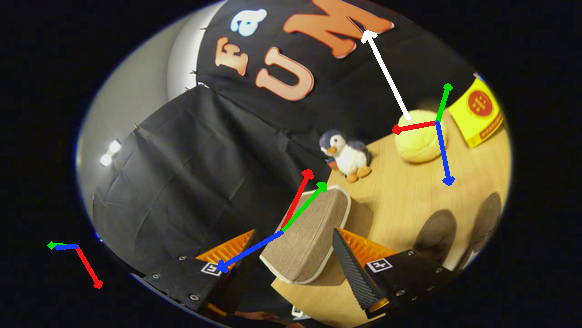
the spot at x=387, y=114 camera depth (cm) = 53
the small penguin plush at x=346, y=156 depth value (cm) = 52
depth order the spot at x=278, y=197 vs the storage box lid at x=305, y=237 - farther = spot at x=278, y=197
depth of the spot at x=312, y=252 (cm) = 24
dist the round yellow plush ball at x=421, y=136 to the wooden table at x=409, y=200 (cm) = 19
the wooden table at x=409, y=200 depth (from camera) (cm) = 30
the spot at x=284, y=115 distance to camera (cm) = 91
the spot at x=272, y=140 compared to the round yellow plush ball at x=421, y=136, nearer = round yellow plush ball at x=421, y=136
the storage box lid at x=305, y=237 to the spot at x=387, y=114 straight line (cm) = 64
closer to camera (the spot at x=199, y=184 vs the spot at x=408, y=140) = spot at x=408, y=140
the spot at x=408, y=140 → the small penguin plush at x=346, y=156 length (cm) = 25
